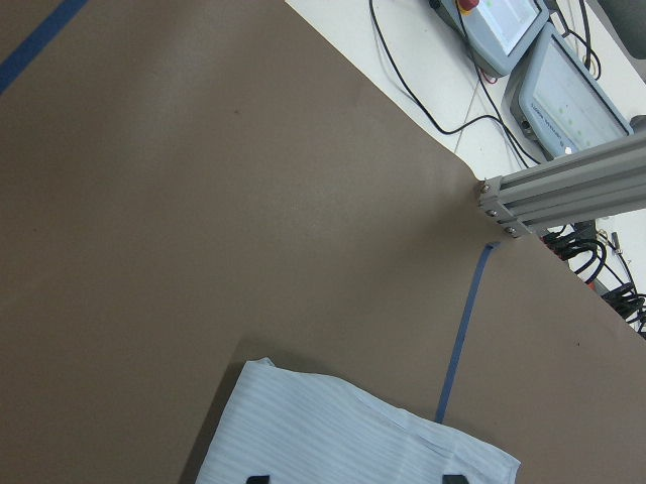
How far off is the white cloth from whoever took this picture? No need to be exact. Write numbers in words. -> thirty-three centimetres
